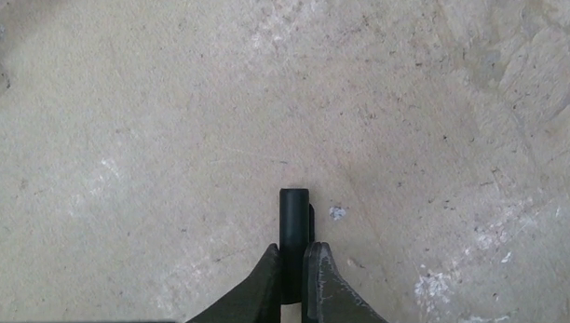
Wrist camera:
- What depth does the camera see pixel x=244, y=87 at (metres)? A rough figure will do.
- About 0.16 metres from the camera.
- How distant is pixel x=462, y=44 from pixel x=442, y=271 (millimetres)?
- The distance is about 88 millimetres.
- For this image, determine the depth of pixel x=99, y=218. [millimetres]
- Around 164 millimetres.
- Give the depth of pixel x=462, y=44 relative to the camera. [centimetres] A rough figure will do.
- 15 centimetres.
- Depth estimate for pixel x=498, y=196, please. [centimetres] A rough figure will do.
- That's 15 centimetres.
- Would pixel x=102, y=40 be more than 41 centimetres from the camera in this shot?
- no
